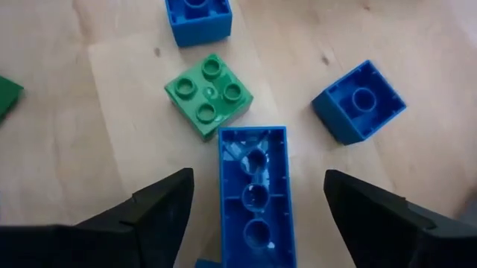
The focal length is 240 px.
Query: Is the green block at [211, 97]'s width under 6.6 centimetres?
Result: Yes.
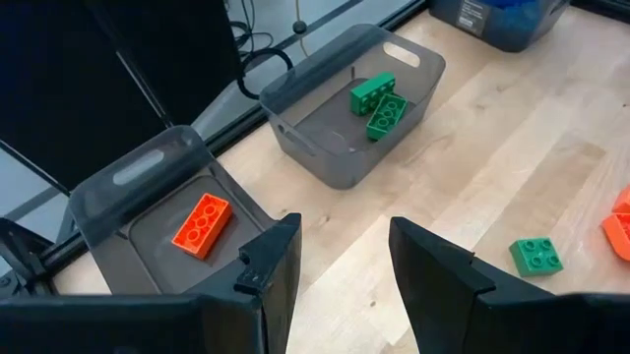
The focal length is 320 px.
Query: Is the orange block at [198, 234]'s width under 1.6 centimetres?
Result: No.
